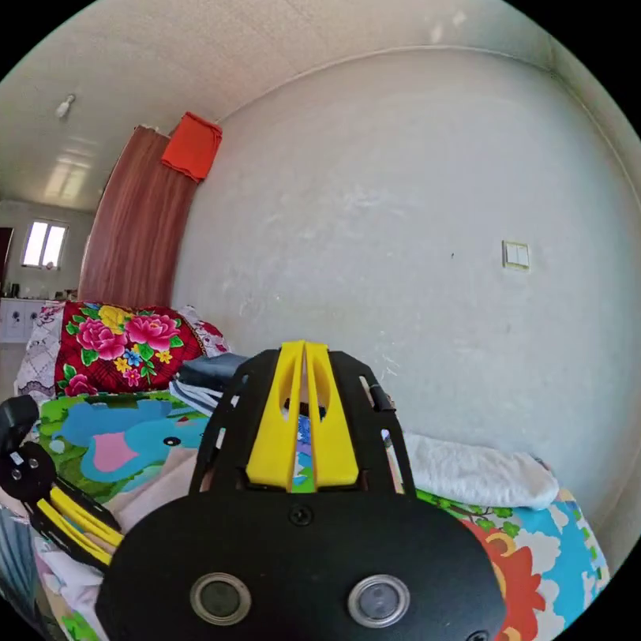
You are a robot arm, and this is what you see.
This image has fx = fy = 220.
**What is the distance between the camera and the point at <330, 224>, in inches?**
42.8 in

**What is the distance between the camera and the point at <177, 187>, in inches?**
58.7 in

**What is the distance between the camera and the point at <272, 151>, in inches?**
52.6 in

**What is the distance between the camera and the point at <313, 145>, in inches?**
46.9 in

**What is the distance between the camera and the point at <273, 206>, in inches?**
49.7 in

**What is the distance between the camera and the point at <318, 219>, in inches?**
44.1 in

